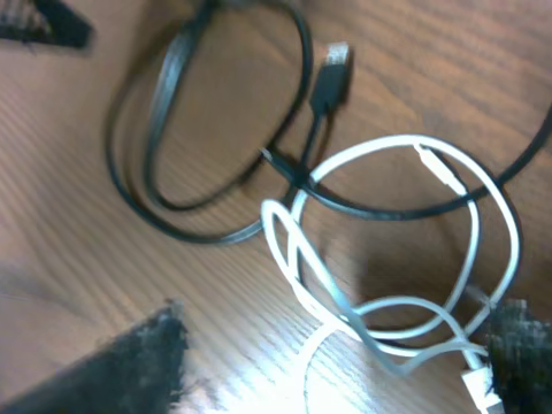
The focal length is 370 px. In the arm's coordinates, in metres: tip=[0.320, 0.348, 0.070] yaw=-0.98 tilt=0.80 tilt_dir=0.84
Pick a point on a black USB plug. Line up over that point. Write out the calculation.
Black USB plug: at (329, 93)
Where the gripper would land: (369, 341)
Gap right in the image ≈ -0.015 m
Gap up in the image ≈ 0.122 m
Image right, in the arm's axes = (cos(yaw), sin(yaw)) = (cos(-0.98), sin(-0.98)) = (0.557, -0.830)
Image up, in the arm's axes = (-sin(yaw), cos(yaw)) = (0.830, 0.557)
Move = gap right × image right + gap up × image up = -0.015 × (0.557, -0.830) + 0.122 × (0.830, 0.557) = (0.093, 0.080) m
New position = tip + move = (0.320, 0.348) + (0.093, 0.080) = (0.413, 0.428) m
Length of the move = √(0.093² + 0.080²) = 0.123 m
Lined up already (within 0.02 m)? 0.123 ≥ 0.02, so no
